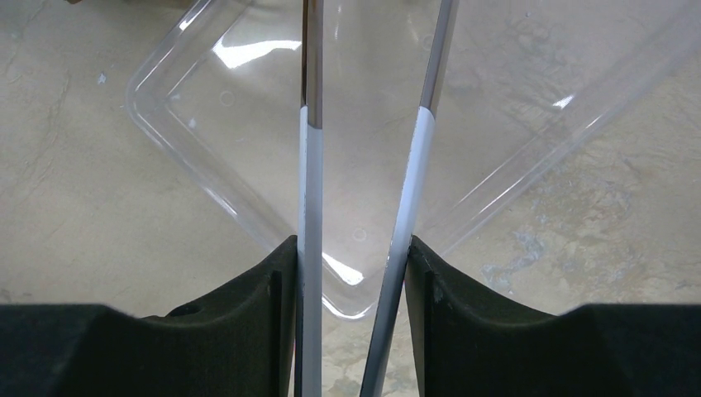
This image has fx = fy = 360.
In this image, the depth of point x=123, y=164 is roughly 0.275 meters.
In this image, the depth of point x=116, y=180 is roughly 0.278 meters.
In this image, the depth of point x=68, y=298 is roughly 0.306 meters.
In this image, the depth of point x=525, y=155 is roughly 0.268 meters.
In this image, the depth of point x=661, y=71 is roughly 0.251 meters.
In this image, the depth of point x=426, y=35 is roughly 0.248 meters.
